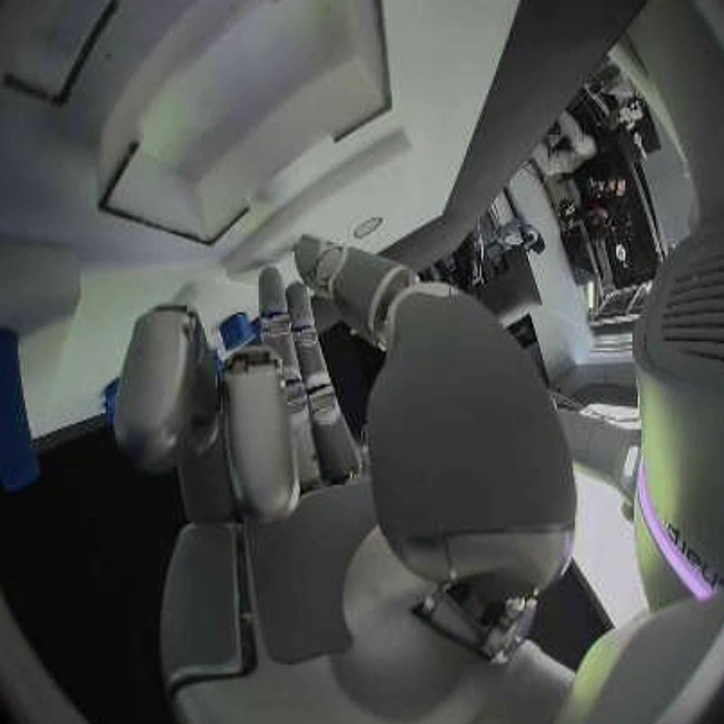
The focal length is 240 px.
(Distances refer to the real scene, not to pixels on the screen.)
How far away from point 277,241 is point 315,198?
0.028m

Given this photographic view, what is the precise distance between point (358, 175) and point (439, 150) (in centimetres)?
6.3

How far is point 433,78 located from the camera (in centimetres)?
6.8

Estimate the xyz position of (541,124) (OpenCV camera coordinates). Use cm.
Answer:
(15.8, -16.4, 13.6)

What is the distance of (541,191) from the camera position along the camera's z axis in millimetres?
1952

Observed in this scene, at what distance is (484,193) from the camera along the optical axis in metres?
0.251

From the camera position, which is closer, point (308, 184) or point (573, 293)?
point (308, 184)

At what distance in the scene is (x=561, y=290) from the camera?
2.209 metres

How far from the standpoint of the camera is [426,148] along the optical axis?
0.375 feet

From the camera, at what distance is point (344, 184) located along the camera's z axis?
10.1 centimetres

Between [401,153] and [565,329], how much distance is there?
10.889 ft

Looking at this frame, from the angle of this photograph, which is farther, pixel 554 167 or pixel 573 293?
pixel 573 293

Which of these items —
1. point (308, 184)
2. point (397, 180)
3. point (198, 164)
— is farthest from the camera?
point (397, 180)

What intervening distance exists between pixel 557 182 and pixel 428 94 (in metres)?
3.064

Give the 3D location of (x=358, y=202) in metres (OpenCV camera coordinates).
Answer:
(-0.002, -0.071, 0.123)

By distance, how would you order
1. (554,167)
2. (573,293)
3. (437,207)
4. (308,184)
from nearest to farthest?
1. (308,184)
2. (437,207)
3. (554,167)
4. (573,293)

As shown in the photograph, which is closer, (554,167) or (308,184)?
(308,184)

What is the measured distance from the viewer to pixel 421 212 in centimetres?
20.5

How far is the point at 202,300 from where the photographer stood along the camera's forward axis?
5.15 inches

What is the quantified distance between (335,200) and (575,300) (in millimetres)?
3368

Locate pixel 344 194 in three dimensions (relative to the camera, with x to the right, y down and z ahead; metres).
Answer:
(-0.009, -0.066, 0.108)

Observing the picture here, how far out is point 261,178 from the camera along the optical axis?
2.31 inches

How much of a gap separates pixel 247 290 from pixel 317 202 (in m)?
0.081
